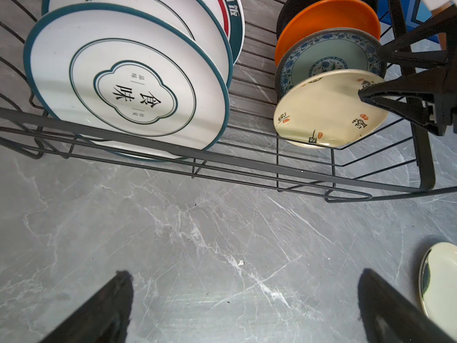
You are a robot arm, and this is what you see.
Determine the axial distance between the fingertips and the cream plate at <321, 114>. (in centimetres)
26.5

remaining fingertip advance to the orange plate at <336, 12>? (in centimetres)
28.3

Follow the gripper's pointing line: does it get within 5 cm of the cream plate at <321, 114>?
no

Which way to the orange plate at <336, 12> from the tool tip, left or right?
right

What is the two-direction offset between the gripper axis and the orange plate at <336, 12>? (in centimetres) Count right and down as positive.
12.2, -10.3

